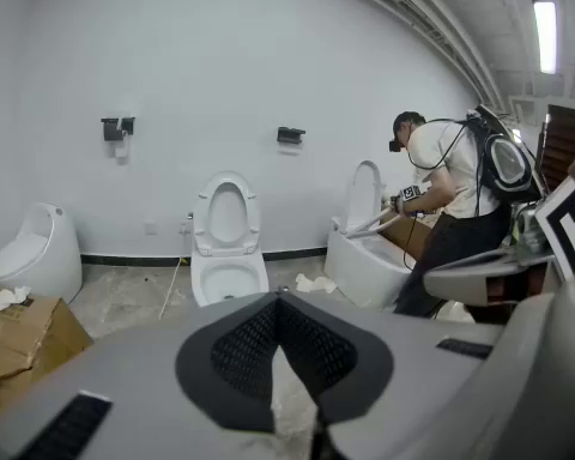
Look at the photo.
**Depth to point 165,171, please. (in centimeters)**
Around 95.8 centimeters.

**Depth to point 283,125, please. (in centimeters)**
Around 109.5 centimeters.

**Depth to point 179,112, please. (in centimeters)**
Around 82.0 centimeters.

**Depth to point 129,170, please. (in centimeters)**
Around 86.0 centimeters.

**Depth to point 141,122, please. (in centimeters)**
Around 75.9 centimeters.

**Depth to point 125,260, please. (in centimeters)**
Around 110.5 centimeters.

